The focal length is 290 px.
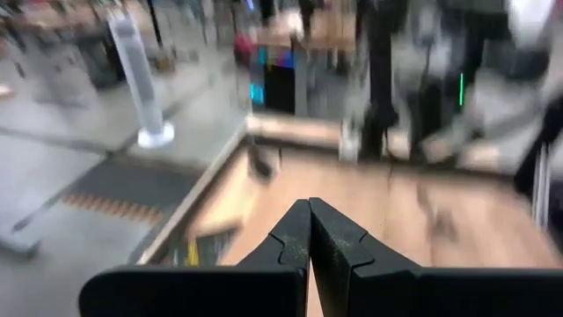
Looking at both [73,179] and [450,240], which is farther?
[73,179]

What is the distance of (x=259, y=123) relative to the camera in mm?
967

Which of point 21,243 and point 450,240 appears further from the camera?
point 21,243

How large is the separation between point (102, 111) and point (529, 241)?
342.0 centimetres

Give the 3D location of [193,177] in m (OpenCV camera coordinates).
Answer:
(-0.637, 0.117, 2.024)

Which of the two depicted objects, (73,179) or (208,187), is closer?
(208,187)

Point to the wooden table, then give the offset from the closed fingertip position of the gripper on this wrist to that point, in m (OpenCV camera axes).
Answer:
[413, 219], offset (0.275, 0.109, 0.510)

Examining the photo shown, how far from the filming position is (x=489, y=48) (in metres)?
0.406

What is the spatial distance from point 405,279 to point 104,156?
8.656ft

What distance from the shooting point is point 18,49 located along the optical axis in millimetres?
3225

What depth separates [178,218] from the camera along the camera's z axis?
600 mm

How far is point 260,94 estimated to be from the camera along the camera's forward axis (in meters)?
2.777

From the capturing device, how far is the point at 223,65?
418.7 cm

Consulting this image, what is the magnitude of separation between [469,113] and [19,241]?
204.4cm

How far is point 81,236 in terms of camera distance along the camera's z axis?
5.199ft

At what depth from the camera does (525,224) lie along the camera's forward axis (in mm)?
607

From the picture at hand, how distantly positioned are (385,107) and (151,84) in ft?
6.811

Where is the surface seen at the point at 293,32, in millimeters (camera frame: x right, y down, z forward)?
(77, -1015, 2239)
